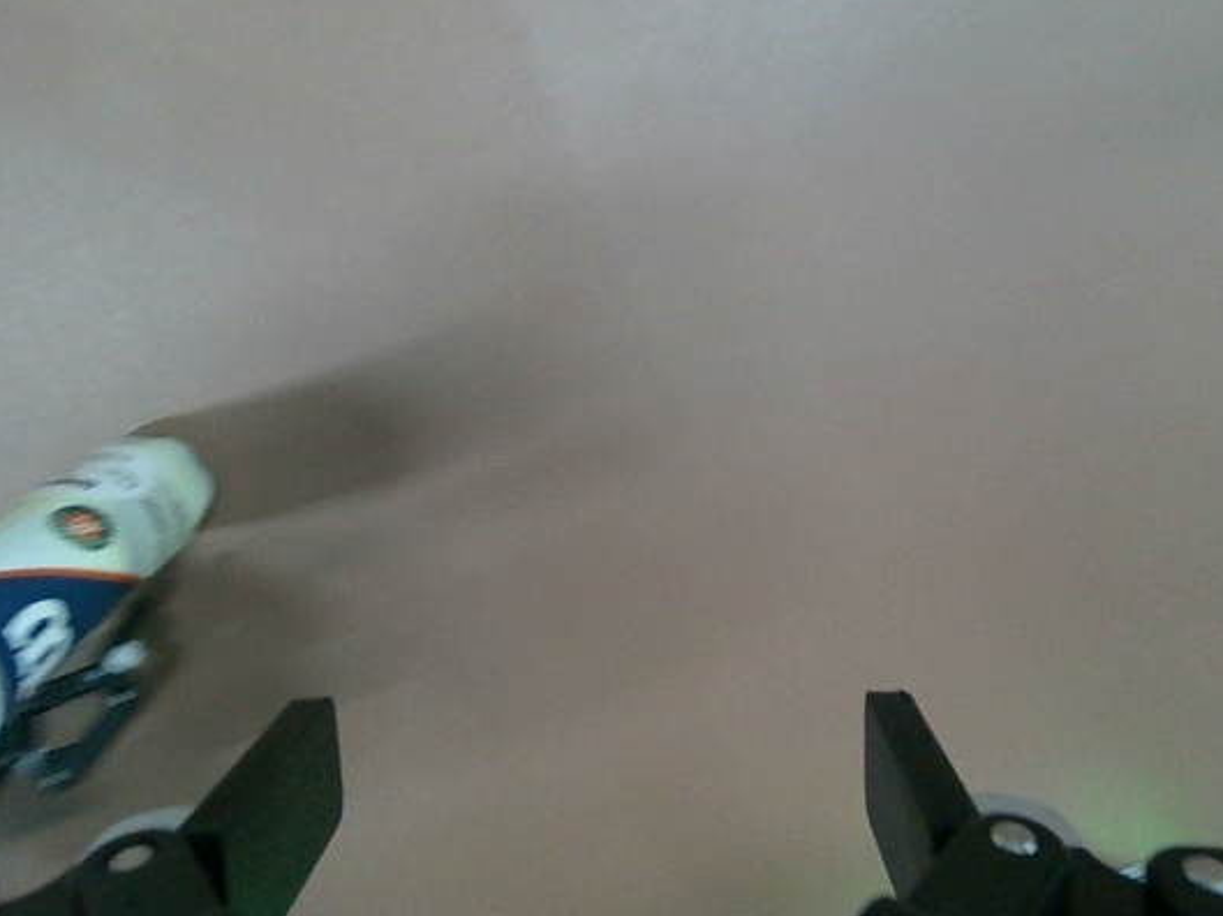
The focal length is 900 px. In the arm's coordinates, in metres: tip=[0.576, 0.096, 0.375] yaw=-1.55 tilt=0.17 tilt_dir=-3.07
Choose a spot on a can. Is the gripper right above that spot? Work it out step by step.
Can: pixel (63, 549)
Where the gripper would land: (631, 304)
Offset right in the image ≈ -0.263 m
Offset up in the image ≈ -0.085 m
Image right, in the arm's axes = (cos(yaw), sin(yaw)) = (cos(-1.55), sin(-1.55)) = (0.021, -1.000)
Image up, in the arm's axes = (-sin(yaw), cos(yaw)) = (1.000, 0.021)
Move = offset right × image right + offset up × image up = -0.263 × (0.021, -1.000) + (-0.085) × (1.000, 0.021) = (-0.091, 0.261) m
Goal = tip + move = (0.576, 0.096) + (-0.091, 0.261) = (0.485, 0.357) m
Length of the move = √((-0.091)² + 0.261²) = 0.276 m
Lined up (within 0.02 m)? 0.276 ≥ 0.02, so no
